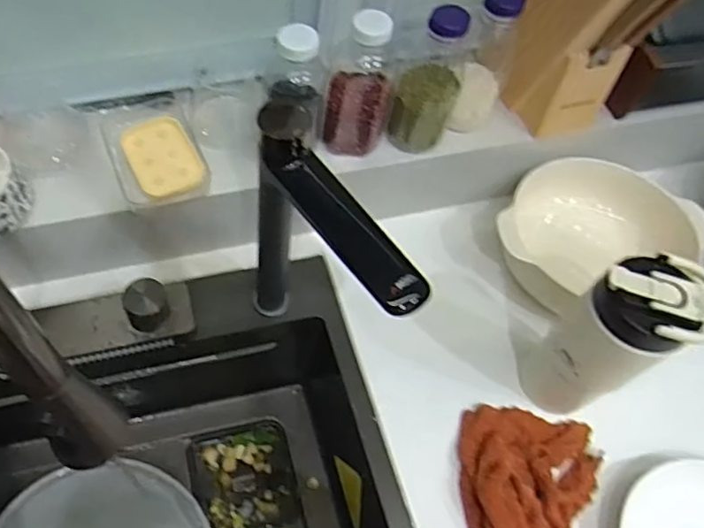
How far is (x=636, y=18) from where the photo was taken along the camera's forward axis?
60.7cm

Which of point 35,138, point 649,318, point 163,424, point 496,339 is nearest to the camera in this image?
point 649,318

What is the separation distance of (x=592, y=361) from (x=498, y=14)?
0.355m

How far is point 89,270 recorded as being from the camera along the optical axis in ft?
2.272

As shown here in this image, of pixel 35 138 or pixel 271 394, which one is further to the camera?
pixel 271 394

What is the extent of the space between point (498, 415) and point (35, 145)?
581 millimetres

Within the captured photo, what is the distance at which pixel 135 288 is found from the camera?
624mm

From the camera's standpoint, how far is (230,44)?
0.654 metres

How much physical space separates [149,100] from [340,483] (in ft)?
1.769

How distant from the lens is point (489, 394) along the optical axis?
722mm

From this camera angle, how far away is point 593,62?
67.7 cm

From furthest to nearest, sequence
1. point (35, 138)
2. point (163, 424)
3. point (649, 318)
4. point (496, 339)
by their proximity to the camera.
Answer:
point (163, 424) > point (496, 339) > point (35, 138) > point (649, 318)

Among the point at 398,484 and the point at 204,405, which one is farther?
the point at 204,405

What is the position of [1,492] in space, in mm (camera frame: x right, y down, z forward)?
(-476, 311, 757)

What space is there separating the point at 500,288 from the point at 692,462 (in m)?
0.251

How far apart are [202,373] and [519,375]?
1.414 ft

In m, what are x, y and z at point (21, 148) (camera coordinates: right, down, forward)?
(-0.362, -0.127, 0.605)

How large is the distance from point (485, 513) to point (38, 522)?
535mm

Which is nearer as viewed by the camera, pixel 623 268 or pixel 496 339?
pixel 623 268

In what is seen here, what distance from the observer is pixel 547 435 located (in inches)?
26.87

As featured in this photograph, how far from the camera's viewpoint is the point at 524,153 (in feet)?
2.567

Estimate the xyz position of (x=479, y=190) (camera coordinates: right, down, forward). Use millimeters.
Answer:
(162, -97, 809)

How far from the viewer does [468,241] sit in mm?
796
